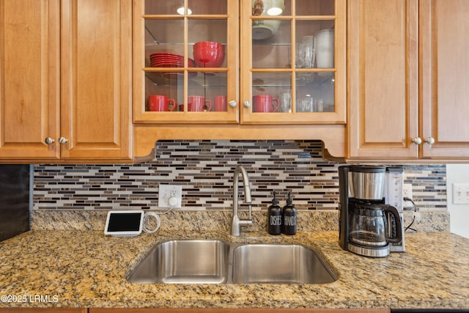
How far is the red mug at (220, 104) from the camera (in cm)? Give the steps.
Endpoints: (220, 95), (220, 111)
Real size ≈ 7.3 cm
Apparent size = 111 - 95 = 16 px
Focal length ≈ 260 px
Distance = focal length × real size / apparent size = 260 × 7.3 / 16 = 118.6 cm
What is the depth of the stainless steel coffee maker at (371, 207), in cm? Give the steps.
Endpoints: (371, 165), (371, 257)
Real size ≈ 38.8 cm
Apparent size = 257 - 165 = 92 px
Distance = focal length × real size / apparent size = 260 × 38.8 / 92 = 109.7 cm
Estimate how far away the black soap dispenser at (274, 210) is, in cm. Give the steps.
Endpoints: (274, 191), (274, 235)
Real size ≈ 22.6 cm
Apparent size = 235 - 191 = 44 px
Distance = focal length × real size / apparent size = 260 × 22.6 / 44 = 133.5 cm
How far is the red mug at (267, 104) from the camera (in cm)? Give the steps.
Endpoints: (252, 103), (280, 103)
Real size ≈ 12.4 cm
Apparent size = 280 - 252 = 28 px
Distance = focal length × real size / apparent size = 260 × 12.4 / 28 = 115.1 cm
